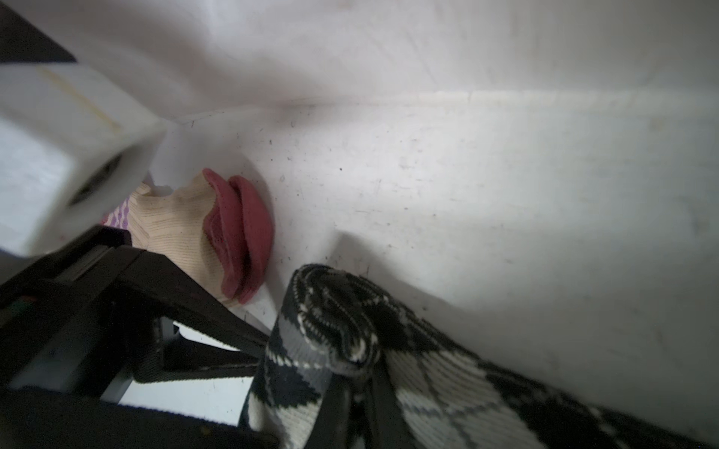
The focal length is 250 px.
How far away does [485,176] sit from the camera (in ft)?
0.261

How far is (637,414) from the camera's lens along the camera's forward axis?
0.063 m

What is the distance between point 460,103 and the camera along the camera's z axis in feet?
0.269

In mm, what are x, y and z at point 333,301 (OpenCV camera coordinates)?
(-9, 27, 89)

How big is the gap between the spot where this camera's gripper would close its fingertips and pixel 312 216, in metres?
0.063

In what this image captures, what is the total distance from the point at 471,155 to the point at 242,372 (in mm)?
139

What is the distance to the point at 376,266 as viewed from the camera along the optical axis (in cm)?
10.2

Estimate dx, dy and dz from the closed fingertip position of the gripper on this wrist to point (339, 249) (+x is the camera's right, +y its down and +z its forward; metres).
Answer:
(-0.008, -0.038, 0.018)

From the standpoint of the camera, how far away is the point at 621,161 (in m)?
0.064

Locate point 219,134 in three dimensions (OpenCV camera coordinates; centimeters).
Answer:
(-10.1, -5.9, 18.2)

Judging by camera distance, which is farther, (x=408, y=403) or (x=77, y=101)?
(x=408, y=403)

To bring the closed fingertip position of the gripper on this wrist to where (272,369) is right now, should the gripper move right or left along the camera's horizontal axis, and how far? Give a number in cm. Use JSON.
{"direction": "left", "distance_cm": 3.1}

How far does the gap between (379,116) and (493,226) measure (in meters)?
0.056

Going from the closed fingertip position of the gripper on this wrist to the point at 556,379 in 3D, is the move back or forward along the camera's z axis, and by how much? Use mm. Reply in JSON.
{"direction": "back", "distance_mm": 22}

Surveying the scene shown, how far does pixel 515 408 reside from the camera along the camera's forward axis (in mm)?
69

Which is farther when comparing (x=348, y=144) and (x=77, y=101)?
(x=348, y=144)

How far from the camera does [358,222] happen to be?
0.346 ft

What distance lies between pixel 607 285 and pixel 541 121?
0.147 ft

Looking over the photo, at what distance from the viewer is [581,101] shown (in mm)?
67

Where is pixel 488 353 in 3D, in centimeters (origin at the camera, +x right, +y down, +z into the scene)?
(4.2, 4.0, 8.1)

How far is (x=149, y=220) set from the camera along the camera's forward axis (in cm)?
21.4

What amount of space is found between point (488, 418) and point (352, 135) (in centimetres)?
10.1

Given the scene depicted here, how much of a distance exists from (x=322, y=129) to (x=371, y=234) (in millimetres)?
52

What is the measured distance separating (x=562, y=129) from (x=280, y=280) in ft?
0.429

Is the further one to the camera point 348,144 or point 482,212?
point 348,144

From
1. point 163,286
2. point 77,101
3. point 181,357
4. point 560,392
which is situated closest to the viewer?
point 77,101

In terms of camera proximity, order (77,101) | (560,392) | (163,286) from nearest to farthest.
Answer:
(77,101) < (560,392) < (163,286)
